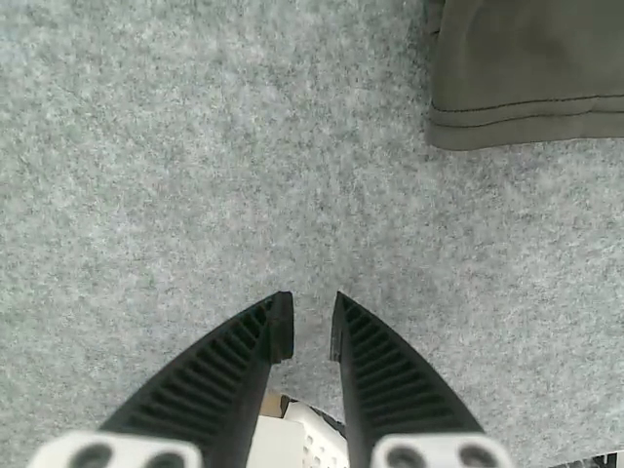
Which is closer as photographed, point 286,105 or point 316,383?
point 286,105

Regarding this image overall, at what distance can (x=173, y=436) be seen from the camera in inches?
3.09

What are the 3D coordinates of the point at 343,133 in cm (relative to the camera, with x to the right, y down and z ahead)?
(1.0, -4.8, 20.7)

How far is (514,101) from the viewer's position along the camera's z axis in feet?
0.61

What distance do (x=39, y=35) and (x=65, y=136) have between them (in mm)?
45

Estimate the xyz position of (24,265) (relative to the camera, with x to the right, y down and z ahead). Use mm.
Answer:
(-159, 17, 236)

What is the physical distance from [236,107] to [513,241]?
0.503 feet

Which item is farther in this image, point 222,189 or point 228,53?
point 222,189

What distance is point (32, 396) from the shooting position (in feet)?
0.88

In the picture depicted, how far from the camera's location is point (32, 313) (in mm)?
247

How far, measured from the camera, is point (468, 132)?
0.618 feet

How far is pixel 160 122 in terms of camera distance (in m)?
0.21

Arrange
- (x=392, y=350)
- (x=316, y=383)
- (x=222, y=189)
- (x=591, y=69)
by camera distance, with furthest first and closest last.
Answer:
(x=316, y=383) → (x=222, y=189) → (x=591, y=69) → (x=392, y=350)

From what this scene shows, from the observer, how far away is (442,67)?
0.580 feet

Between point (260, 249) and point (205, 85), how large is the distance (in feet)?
0.27

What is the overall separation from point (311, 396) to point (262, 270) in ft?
0.27

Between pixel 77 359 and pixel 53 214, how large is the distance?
90 mm

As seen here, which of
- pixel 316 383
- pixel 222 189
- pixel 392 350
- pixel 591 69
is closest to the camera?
pixel 392 350

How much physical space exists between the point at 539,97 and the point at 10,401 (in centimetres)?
33.7

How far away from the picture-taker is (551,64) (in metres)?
0.18

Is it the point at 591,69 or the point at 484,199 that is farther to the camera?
the point at 484,199

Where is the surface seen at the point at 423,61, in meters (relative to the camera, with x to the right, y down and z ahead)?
(0.045, -0.077, 0.195)

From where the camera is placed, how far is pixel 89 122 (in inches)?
8.17
